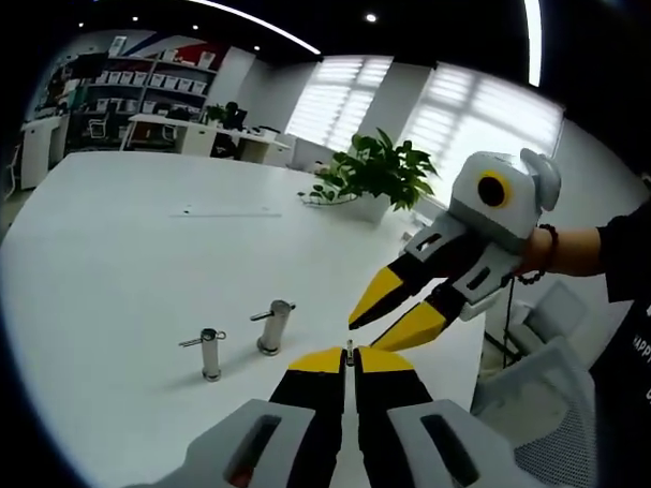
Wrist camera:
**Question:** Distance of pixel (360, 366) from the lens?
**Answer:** roughly 3.4 inches

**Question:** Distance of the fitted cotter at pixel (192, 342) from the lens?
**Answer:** roughly 5.4 inches

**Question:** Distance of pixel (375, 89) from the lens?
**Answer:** roughly 110.3 inches

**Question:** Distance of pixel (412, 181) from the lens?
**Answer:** roughly 30.4 inches

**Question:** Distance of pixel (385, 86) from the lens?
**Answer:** roughly 102.7 inches

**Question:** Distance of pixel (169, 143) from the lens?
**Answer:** roughly 116.3 inches

